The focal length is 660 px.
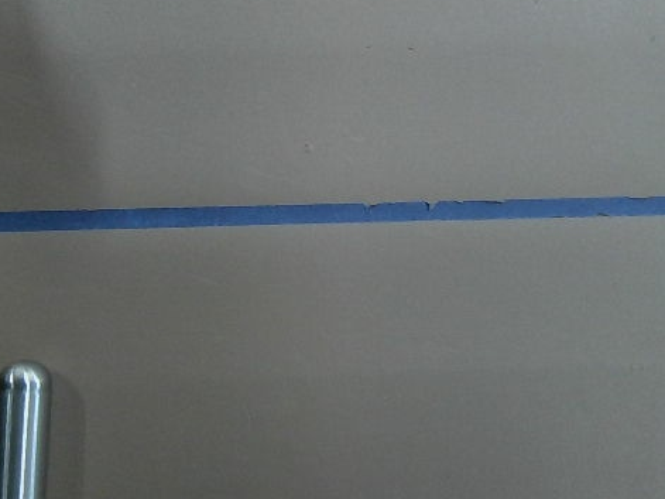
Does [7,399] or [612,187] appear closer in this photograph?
[7,399]

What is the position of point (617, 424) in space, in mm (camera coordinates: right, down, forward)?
(146, 90, 332)

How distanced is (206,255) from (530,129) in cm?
17.4

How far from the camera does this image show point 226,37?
327 millimetres

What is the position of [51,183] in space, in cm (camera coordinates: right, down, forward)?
(-13.7, -3.2, 32.2)

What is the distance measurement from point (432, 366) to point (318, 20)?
0.182m

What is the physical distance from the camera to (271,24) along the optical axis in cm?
32.8

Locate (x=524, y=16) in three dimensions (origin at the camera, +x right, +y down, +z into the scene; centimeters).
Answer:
(9.7, -11.7, 33.3)

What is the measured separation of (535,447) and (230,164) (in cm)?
20.9

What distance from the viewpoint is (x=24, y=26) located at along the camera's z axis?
323mm

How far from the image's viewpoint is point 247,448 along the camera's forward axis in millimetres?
324

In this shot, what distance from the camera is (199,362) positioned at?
324 millimetres

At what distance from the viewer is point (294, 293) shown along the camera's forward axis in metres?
0.326

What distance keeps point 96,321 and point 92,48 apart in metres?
0.133

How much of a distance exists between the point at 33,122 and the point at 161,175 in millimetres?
67

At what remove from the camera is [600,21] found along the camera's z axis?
335mm

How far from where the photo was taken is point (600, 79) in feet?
1.096

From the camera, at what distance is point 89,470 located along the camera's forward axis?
0.321 metres

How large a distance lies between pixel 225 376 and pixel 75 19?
0.621ft
